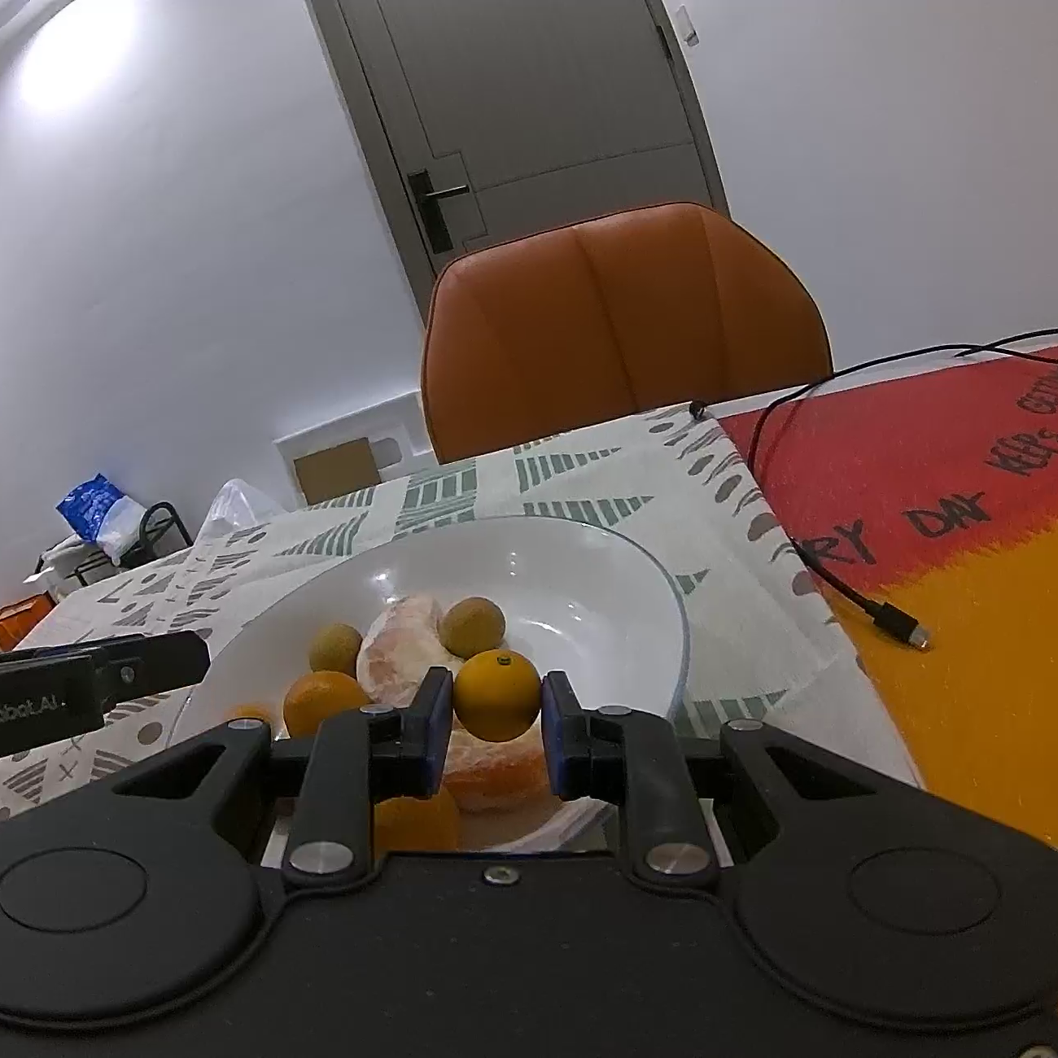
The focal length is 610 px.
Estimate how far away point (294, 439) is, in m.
1.662
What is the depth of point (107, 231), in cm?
137.2
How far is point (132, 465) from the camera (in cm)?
173.2
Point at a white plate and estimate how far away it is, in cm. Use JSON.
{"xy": [586, 601], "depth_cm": 23.9}
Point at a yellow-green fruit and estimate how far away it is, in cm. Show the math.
Pixel: (473, 630)
Endpoints: (440, 638), (503, 615)
Apparent span = sqrt((503 - 440)^2 + (638 - 615)^2) = 67 px
Actual span: about 2.8 cm
Depth = focal length * actual span / apparent span = 610 * 2.8 / 67 = 25.5 cm
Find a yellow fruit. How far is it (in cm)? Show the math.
Pixel: (495, 688)
Endpoints: (496, 650), (496, 741)
Apparent span = 741 - 650 = 91 px
Actual span: about 2.1 cm
Depth = focal length * actual span / apparent span = 610 * 2.1 / 91 = 14.1 cm
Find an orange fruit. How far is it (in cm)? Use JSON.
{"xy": [409, 824], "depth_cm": 14.8}
